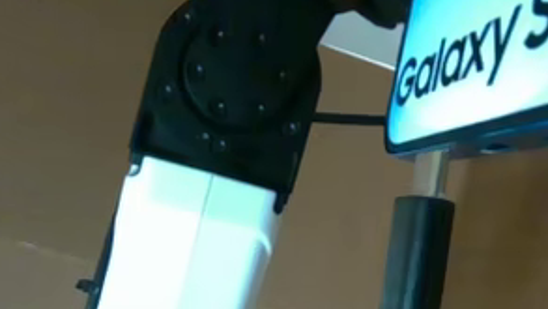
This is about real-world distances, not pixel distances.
The Euclidean distance from the spot at pixel (479, 300) to the spot at pixel (221, 36) measures 63.4 centimetres.
From the viewpoint of this photo, the spot at pixel (275, 77) is 22.2 centimetres away.
The distance between the lens and the spot at pixel (221, 36) is 22.1 centimetres.
Along the camera's viewing axis, the spot at pixel (272, 302) is 83.1 centimetres out.
